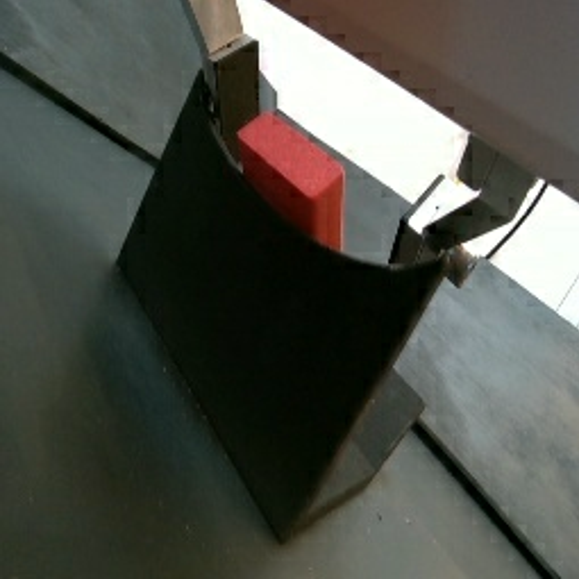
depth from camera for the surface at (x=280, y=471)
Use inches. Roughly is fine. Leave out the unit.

4

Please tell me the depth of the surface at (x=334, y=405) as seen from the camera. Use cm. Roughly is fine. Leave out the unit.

10

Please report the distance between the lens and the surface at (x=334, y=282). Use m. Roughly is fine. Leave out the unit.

0.10

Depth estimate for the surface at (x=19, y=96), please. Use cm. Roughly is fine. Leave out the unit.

25

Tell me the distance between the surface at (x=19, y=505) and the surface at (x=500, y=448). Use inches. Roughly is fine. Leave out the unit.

13

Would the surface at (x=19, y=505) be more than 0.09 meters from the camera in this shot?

no

